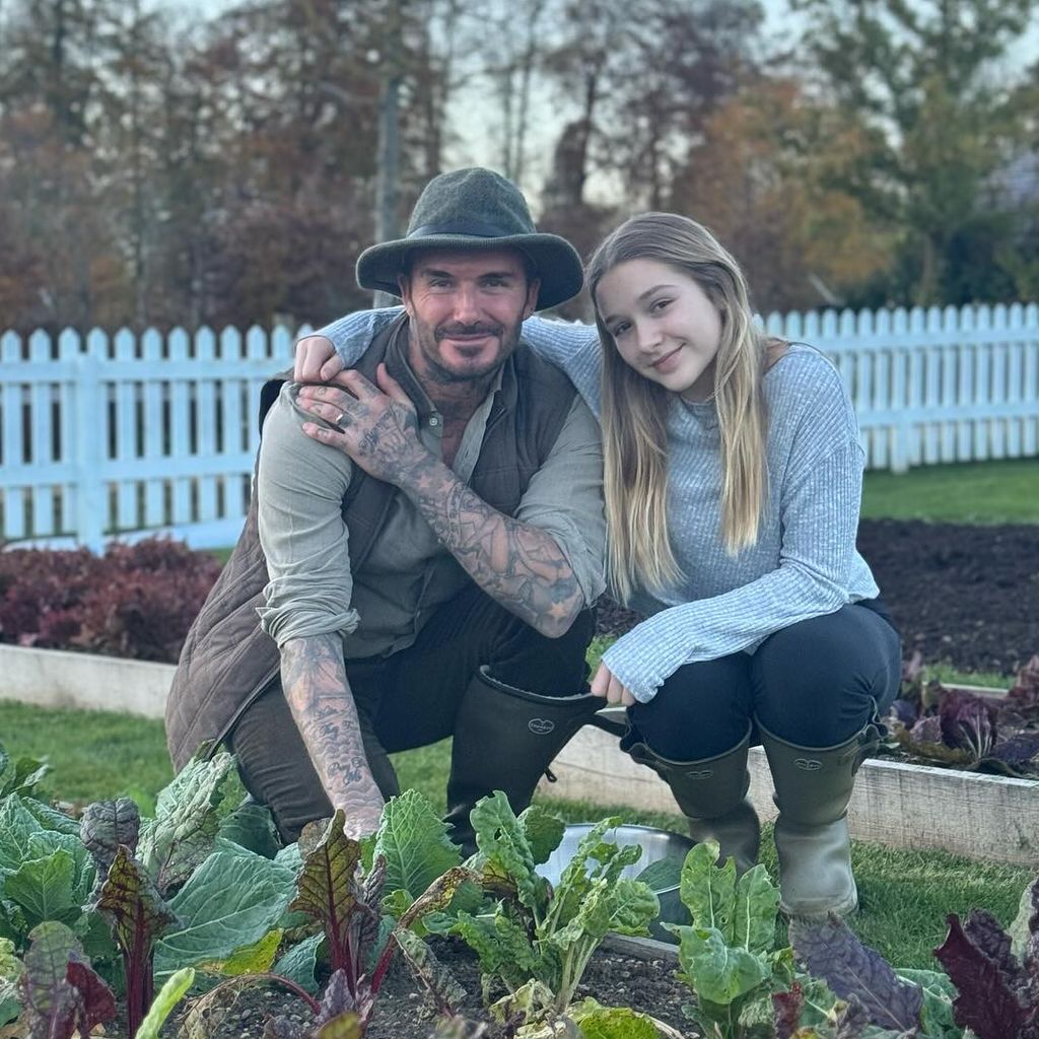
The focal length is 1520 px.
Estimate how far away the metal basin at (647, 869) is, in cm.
327.7
